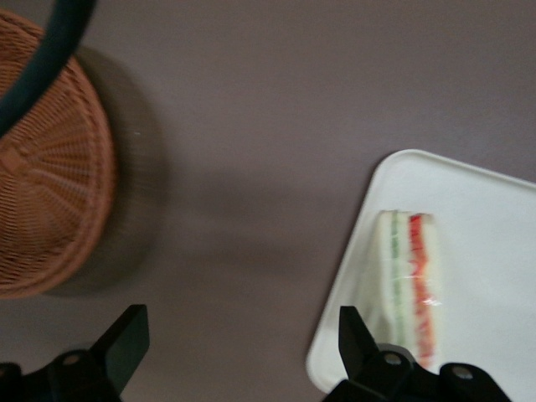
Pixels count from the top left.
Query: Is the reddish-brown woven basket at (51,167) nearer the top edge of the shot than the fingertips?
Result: Yes
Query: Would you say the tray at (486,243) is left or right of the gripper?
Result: Right
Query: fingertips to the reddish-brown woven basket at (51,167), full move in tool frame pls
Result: Left by 22.9 cm, up by 6.1 cm, forward by 20.9 cm
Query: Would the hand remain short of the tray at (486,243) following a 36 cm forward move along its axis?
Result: No
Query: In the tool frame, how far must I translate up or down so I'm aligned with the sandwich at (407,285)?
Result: Down by 3.3 cm
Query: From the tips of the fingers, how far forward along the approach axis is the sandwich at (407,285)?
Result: 10.4 cm
